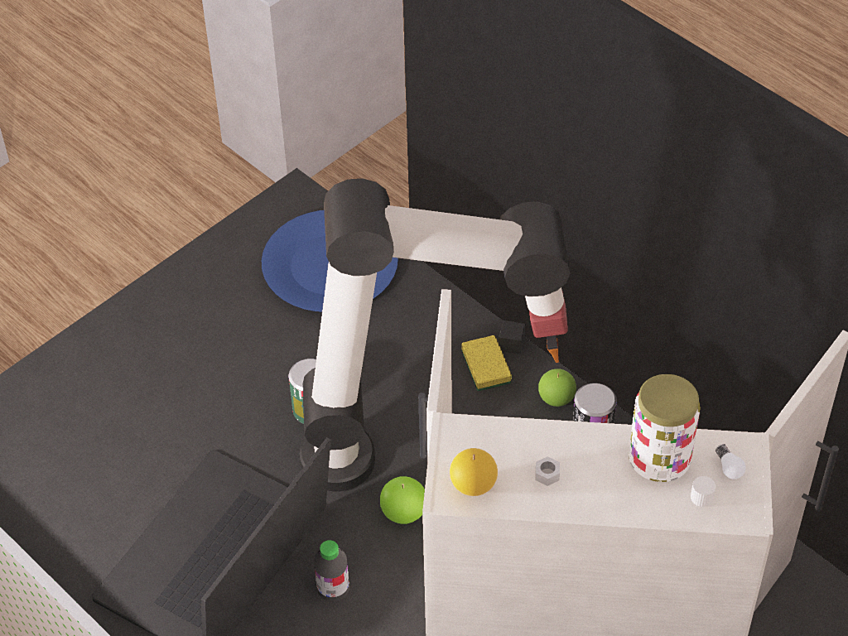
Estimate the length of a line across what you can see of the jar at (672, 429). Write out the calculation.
Physical span: about 8.1 cm
Edges: (633, 424), (695, 432)
Span in pixels = sqrt((695 - 633)^2 + (432 - 424)^2) = 63 px
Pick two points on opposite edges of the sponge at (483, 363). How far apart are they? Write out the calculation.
Physical span: about 6.9 cm
Edges: (469, 369), (503, 356)
Span in pixels = sqrt((503 - 469)^2 + (369 - 356)^2) = 36 px
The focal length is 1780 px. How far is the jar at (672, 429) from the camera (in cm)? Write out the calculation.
Distance = focal length * physical span / span in pixels = 1780 * 8.1 / 63 = 228.9 cm
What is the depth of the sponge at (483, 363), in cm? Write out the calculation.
Distance = focal length * physical span / span in pixels = 1780 * 6.9 / 36 = 341.2 cm
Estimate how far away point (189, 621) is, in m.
2.964
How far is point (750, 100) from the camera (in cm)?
301.3
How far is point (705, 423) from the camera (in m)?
3.693
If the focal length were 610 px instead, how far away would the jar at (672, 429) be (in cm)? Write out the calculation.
Distance = focal length * physical span / span in pixels = 610 * 8.1 / 63 = 78.4 cm
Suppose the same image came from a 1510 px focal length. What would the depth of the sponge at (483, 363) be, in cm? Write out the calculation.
Distance = focal length * physical span / span in pixels = 1510 * 6.9 / 36 = 289.4 cm
